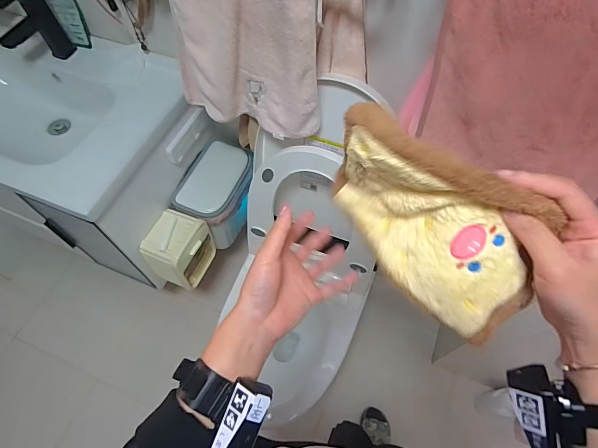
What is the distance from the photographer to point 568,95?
1.656 feet

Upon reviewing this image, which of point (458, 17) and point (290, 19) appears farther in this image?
point (290, 19)

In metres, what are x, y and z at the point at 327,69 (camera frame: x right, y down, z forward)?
(0.056, -0.301, 0.726)

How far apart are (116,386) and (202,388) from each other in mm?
1471

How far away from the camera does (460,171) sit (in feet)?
0.843

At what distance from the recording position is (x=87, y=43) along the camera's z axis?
3.290 feet

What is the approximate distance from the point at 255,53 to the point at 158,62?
0.477m

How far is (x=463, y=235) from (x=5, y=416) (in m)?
1.667

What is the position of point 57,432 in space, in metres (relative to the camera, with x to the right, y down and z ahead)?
(-0.895, 0.772, 1.342)

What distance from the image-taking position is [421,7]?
63.4cm

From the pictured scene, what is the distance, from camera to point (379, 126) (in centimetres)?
27.0

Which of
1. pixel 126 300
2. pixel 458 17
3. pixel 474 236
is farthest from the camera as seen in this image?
pixel 126 300

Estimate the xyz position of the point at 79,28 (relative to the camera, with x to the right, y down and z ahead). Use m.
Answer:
(-0.590, -0.525, 0.990)

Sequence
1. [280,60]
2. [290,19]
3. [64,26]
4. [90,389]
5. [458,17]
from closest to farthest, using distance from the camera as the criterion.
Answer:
[458,17]
[290,19]
[280,60]
[64,26]
[90,389]

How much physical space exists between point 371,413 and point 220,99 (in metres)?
1.076

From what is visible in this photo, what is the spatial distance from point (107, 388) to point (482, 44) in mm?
1702

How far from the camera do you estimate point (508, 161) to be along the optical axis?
0.622 metres

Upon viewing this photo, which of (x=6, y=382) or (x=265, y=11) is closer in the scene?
(x=265, y=11)

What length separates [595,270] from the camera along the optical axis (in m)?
0.256

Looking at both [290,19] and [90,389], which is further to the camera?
[90,389]

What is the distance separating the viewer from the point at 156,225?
0.988 metres

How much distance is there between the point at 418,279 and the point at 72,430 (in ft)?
5.198

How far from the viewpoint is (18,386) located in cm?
132.8
